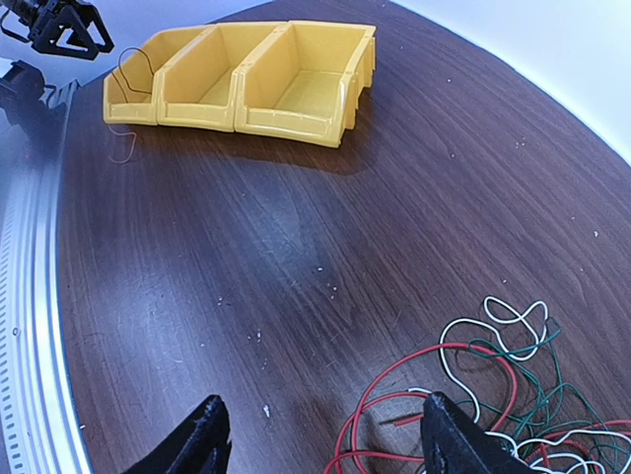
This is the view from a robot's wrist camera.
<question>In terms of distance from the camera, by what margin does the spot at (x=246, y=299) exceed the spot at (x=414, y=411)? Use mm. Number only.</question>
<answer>60</answer>
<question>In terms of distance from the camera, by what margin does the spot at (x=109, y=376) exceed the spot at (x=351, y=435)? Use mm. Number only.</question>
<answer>34</answer>
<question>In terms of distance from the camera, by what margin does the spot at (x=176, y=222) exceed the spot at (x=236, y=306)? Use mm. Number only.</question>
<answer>54</answer>
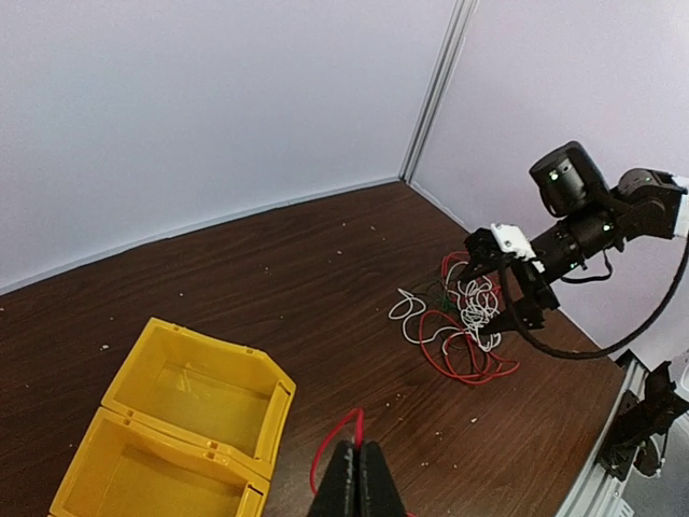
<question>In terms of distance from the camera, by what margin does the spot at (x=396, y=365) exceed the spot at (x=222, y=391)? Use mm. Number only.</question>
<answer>90</answer>
